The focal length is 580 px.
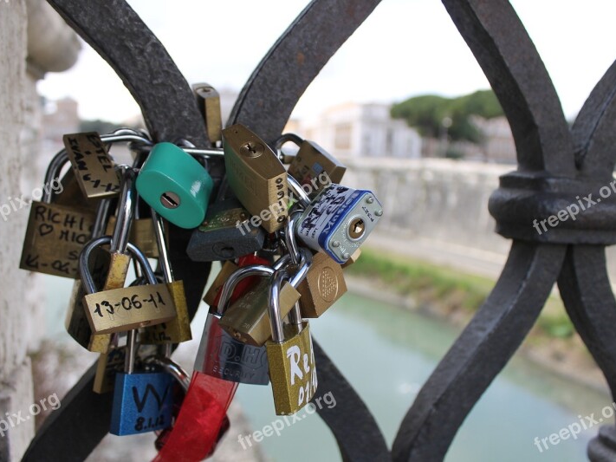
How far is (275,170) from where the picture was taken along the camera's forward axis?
0.29 metres

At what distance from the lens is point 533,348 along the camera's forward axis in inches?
202

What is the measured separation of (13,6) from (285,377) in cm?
48

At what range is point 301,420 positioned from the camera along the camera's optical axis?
257 cm

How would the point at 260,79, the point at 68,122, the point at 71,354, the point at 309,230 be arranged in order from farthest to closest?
the point at 68,122, the point at 71,354, the point at 260,79, the point at 309,230

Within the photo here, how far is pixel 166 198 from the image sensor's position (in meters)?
0.31

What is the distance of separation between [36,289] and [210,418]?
1116 millimetres

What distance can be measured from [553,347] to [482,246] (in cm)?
313

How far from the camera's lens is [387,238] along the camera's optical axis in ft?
32.2

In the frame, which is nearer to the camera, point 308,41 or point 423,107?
point 308,41

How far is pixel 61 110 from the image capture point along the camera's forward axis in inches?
95.2

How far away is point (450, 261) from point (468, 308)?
210cm

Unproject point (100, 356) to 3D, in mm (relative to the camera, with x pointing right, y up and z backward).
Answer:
(-124, -75, -345)

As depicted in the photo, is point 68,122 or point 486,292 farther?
point 486,292

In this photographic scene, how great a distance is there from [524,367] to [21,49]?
4.91 meters

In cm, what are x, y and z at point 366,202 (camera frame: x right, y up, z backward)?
(3, 1, -29)

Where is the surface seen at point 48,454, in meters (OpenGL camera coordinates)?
(-0.16, -0.14, -0.36)

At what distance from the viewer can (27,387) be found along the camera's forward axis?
60 centimetres

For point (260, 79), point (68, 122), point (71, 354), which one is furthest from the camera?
point (68, 122)

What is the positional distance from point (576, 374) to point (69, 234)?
16.4 feet

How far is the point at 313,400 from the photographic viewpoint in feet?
1.25

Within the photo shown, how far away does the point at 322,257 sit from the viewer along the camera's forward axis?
32 cm
